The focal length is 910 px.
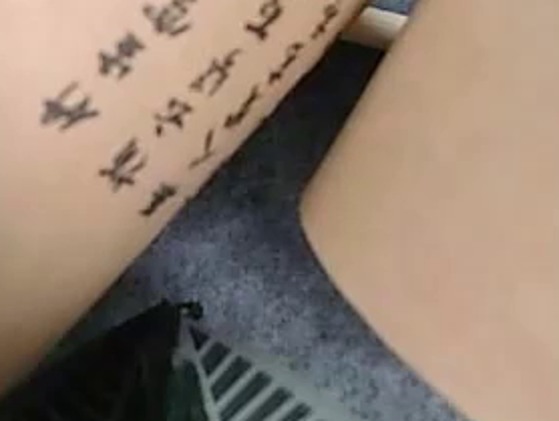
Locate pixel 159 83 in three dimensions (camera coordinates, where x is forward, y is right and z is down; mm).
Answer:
(88, -12, -12)

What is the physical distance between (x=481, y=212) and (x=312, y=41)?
3.1 cm

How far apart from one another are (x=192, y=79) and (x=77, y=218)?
0.059 feet

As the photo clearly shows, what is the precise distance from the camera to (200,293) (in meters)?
0.136

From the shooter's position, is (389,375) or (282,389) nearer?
(282,389)

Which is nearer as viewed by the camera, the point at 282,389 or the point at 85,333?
the point at 282,389

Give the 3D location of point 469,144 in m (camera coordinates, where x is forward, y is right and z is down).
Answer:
(0.082, 0.017, -0.006)

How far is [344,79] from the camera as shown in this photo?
137mm

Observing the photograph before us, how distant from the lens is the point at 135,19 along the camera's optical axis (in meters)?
0.084

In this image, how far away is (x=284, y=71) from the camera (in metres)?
0.101

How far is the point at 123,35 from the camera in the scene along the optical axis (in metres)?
0.084

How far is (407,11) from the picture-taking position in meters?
0.138

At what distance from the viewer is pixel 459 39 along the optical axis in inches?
3.33

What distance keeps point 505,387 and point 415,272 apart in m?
0.013

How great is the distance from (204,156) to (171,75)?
12 mm

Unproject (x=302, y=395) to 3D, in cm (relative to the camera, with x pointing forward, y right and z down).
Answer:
(10.0, 0.2, 2.0)

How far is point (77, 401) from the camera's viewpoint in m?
0.101

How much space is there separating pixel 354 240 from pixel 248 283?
46mm

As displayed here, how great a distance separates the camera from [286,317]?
13.5cm

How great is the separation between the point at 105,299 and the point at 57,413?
4.0cm
